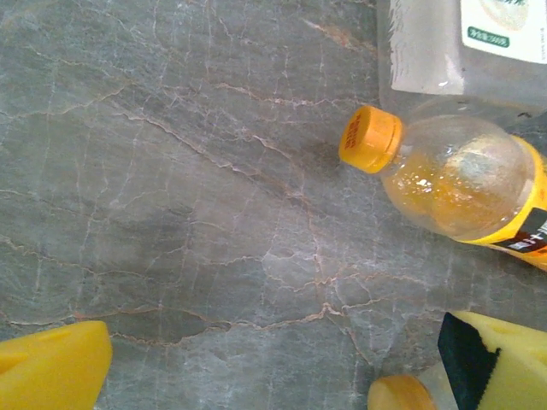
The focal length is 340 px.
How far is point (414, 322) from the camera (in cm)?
20.5
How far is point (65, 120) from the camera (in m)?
0.157
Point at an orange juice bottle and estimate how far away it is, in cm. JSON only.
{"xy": [466, 179], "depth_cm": 15.7}
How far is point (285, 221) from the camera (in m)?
0.185
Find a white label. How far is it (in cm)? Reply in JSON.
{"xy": [502, 27], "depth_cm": 17.1}
